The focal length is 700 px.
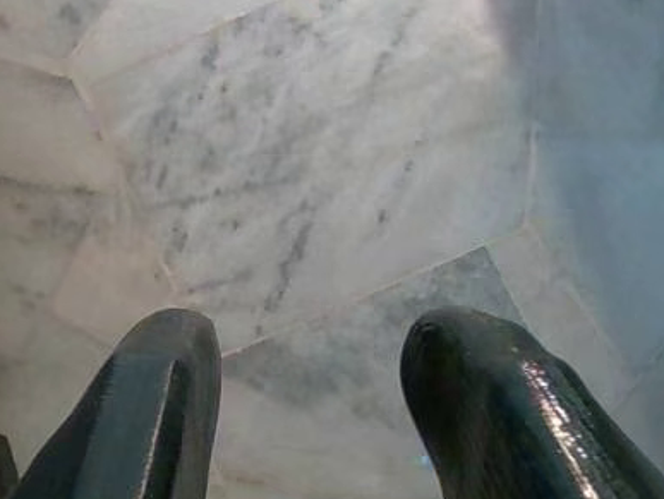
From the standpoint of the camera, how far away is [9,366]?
65.7 cm

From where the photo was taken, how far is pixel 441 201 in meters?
0.691

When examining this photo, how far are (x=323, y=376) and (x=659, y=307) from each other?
1.053 ft

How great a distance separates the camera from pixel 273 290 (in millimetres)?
673

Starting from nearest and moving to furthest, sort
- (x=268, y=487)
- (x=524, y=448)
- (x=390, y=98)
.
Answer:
(x=524, y=448) → (x=268, y=487) → (x=390, y=98)

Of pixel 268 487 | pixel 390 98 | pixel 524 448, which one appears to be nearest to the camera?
pixel 524 448

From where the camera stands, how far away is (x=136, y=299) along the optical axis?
2.201 ft

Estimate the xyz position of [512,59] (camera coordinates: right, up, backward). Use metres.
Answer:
(0.177, 0.188, -0.719)

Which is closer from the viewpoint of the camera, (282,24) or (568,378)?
(568,378)

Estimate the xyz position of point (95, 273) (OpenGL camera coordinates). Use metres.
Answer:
(-0.236, -0.024, -0.676)

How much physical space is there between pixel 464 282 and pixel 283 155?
8.47 inches

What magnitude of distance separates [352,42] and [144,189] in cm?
25.7

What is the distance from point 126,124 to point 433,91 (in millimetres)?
311

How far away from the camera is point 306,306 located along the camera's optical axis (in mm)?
670

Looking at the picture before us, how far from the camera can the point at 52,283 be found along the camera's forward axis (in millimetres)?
674

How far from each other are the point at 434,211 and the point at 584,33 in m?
0.235

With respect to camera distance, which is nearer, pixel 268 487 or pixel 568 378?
pixel 568 378

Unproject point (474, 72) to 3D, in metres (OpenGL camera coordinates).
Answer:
(0.140, 0.174, -0.716)

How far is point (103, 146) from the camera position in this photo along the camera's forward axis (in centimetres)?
70.0

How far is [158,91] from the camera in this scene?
0.710 meters

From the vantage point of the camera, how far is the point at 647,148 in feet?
2.307

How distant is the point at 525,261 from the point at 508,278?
23 mm

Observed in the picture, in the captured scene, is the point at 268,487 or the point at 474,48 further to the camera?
the point at 474,48
